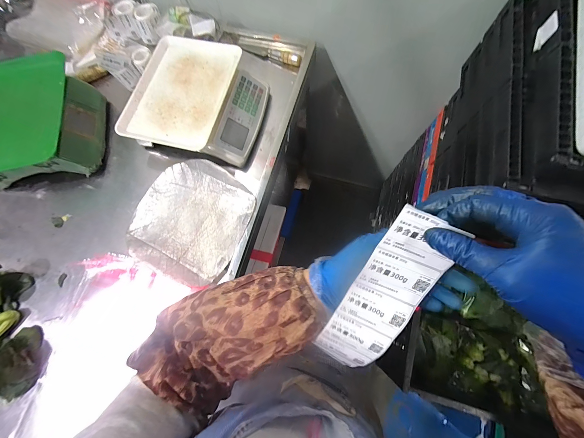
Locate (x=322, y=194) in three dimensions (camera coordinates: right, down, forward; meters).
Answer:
(0.167, -0.132, 1.339)

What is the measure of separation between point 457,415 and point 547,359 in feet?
4.47

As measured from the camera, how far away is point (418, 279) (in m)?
0.22

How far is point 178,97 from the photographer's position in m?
0.55

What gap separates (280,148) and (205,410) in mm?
499

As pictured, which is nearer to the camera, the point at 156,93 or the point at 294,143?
the point at 156,93

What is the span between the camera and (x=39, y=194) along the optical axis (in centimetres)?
59.8

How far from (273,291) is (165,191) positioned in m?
0.46

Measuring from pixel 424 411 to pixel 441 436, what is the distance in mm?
118

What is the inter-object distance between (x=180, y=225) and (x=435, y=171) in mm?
689

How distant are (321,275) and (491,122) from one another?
0.43 meters

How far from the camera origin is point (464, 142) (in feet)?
1.68

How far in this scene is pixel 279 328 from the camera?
25.6cm

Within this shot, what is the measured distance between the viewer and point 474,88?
51.7 cm

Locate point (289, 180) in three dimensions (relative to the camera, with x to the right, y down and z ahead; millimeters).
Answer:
(-12, -187, 1190)

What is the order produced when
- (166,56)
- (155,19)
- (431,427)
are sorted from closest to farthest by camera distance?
(166,56) → (155,19) → (431,427)

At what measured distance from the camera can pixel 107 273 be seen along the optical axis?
0.53 m

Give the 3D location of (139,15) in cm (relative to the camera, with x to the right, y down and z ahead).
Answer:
(-40.4, -54.0, 65.3)

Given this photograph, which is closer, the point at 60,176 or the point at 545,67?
the point at 545,67

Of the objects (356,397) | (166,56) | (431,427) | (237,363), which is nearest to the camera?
(237,363)

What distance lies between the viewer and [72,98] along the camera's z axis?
55.5 cm

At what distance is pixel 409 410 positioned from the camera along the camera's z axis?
44.29 inches

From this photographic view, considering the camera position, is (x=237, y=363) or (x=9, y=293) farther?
(x=9, y=293)
